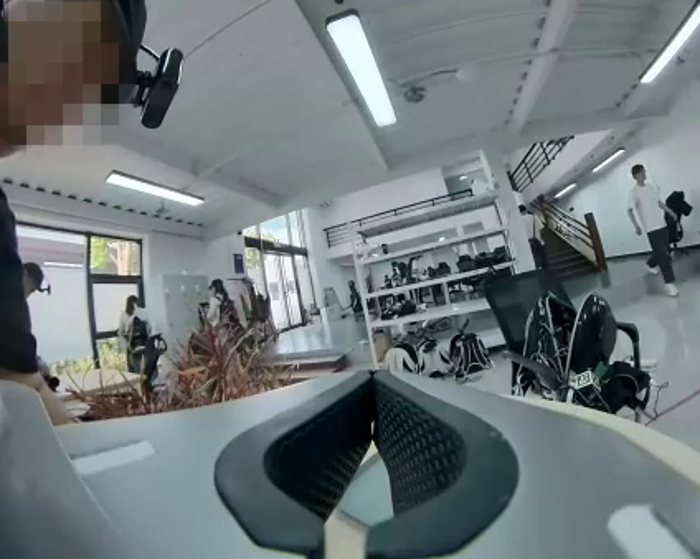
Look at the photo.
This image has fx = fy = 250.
Which is nearest the camera out of the surface at (157, 315) and the surface at (510, 119)?

the surface at (510, 119)

At what distance from the camera does the surface at (517, 137) appear?

about 2.70 m

I'd like the distance from the camera to the surface at (532, 114).

about 2.44 m

Would you say the surface at (403, 147) or the surface at (251, 259) is farther from the camera?

the surface at (251, 259)

Find the distance between the surface at (403, 147) and the surface at (517, 137).

about 1.69 m

